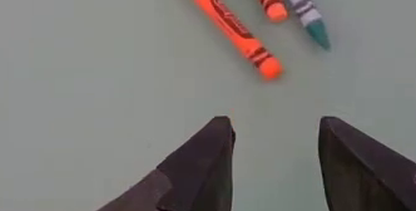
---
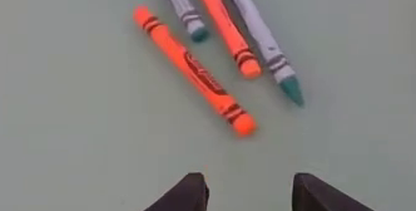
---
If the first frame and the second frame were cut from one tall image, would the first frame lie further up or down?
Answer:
Down.
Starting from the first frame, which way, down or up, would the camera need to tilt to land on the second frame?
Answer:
Up.
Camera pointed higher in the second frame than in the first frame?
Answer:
Yes.
